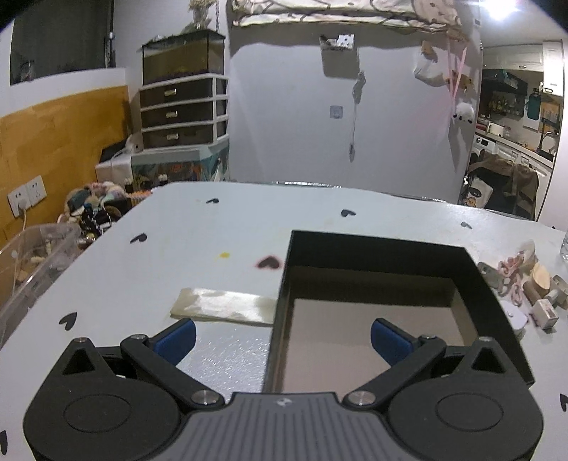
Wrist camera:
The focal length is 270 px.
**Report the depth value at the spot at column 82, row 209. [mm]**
Close to 674 mm.

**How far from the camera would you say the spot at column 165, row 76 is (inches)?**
30.4 in or so.

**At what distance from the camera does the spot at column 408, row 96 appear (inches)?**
Approximately 34.0 in.

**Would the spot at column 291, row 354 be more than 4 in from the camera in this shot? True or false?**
True.

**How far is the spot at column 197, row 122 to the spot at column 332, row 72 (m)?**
~0.574 m

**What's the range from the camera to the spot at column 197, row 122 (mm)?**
Around 856 mm.

